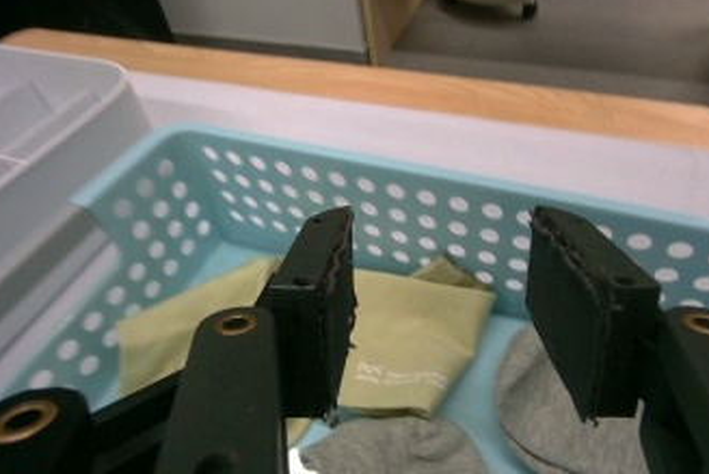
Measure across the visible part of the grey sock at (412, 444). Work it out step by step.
Real span ≈ 6.3 cm
Endpoints: (314, 444), (472, 444)
Span in the image = 472 - 314 = 158 px
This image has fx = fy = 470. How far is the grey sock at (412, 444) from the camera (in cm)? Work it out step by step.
Depth = focal length · real span / span in the image = 470 · 6.3 / 158 = 18.7 cm
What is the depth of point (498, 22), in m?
1.743
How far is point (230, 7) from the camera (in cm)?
156.5
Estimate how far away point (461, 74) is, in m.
1.520
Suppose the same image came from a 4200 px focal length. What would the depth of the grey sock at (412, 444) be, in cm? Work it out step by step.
Depth = focal length · real span / span in the image = 4200 · 6.3 / 158 = 167.5 cm
